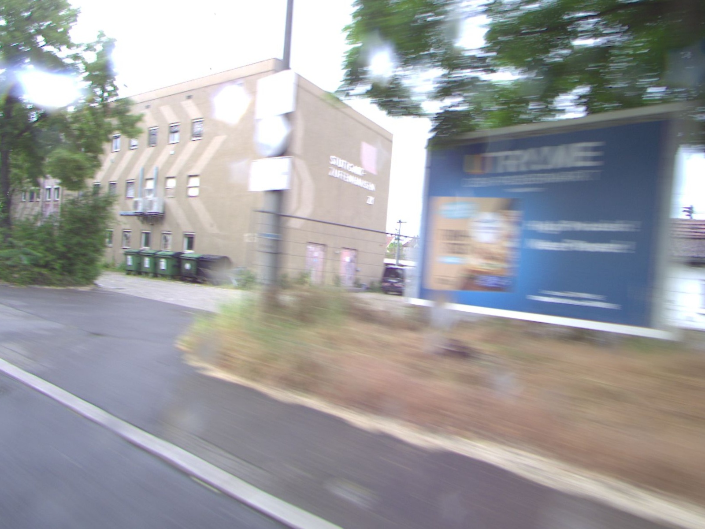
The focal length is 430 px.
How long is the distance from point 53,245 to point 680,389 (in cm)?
1537

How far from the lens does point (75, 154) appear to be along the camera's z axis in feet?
43.3

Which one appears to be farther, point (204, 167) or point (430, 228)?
point (204, 167)

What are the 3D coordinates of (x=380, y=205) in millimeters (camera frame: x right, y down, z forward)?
(1898, -3876, 29834)

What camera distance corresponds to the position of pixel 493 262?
6.76 metres

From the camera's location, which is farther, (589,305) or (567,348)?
(567,348)

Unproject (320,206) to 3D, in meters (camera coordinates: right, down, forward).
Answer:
(-1.80, -3.16, 24.54)

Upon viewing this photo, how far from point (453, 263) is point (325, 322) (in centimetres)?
237

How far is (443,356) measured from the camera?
5.44 meters

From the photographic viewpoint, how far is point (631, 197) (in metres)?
5.60

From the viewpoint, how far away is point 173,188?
25.3m

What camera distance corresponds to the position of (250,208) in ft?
70.4

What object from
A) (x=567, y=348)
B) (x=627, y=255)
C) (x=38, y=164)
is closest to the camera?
(x=627, y=255)

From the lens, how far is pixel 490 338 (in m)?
6.61

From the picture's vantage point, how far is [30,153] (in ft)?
44.6

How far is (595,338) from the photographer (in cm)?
674

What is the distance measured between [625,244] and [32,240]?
14.8 m

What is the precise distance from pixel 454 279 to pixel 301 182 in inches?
673

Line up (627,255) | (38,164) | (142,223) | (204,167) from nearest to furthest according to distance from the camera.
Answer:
(627,255) → (38,164) → (204,167) → (142,223)

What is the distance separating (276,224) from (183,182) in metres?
20.1

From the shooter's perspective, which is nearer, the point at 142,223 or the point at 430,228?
the point at 430,228

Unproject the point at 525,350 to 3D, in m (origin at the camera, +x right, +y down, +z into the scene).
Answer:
(2.35, 1.13, 5.87)

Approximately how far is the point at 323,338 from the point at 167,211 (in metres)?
22.9
